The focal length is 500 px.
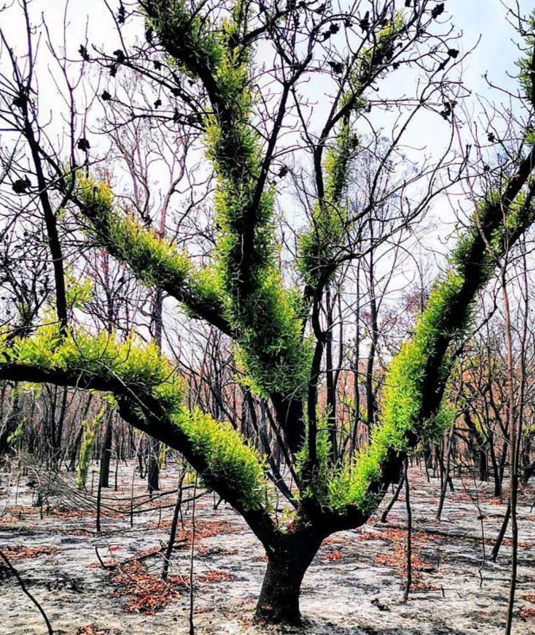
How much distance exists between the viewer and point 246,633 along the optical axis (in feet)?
12.5

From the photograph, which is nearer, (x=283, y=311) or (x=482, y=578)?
(x=283, y=311)

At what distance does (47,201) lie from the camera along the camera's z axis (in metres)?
3.45

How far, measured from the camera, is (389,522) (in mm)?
9259

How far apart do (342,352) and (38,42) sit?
27.6 ft

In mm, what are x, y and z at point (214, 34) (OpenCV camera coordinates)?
(-382, -2045, 3645)

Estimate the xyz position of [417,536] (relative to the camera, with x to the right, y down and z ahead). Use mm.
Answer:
(2420, 3541, 7980)

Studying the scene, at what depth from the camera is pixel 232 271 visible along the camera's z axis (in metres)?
3.86

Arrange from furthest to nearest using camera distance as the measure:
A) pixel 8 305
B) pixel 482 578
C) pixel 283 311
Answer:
pixel 8 305
pixel 482 578
pixel 283 311

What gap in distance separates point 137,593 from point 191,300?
9.72 feet

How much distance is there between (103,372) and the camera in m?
3.52

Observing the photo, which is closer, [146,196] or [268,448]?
[268,448]

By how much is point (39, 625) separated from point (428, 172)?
444 cm

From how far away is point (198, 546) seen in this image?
6.92m

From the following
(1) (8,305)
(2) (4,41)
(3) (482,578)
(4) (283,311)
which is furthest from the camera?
(1) (8,305)

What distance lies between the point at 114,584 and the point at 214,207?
400 cm

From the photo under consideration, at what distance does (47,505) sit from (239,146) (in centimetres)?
875

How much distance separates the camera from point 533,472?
15.2 m

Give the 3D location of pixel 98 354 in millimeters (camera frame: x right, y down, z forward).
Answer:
(-1164, 259, 3460)

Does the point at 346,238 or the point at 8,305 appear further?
the point at 8,305

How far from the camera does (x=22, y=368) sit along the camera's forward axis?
11.0 ft

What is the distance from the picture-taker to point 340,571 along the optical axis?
5.76 meters

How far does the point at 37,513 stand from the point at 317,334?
8.66m
